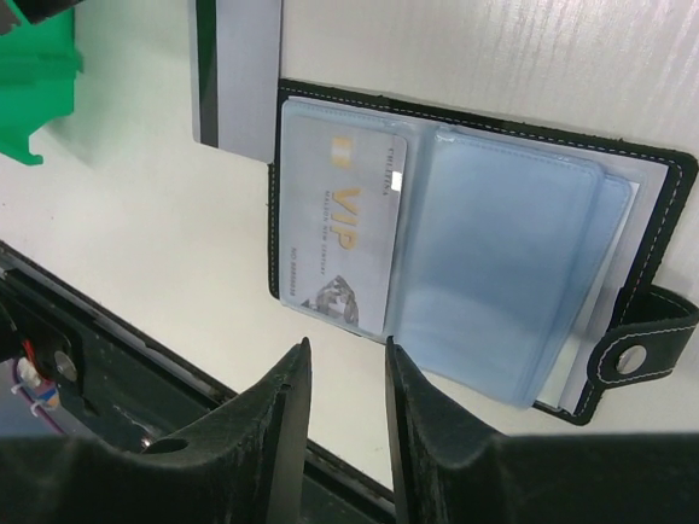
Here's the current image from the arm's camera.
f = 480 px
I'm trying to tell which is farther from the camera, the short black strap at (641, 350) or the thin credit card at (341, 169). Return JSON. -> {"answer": "thin credit card"}
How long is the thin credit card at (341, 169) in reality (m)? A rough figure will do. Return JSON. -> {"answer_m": 0.08}
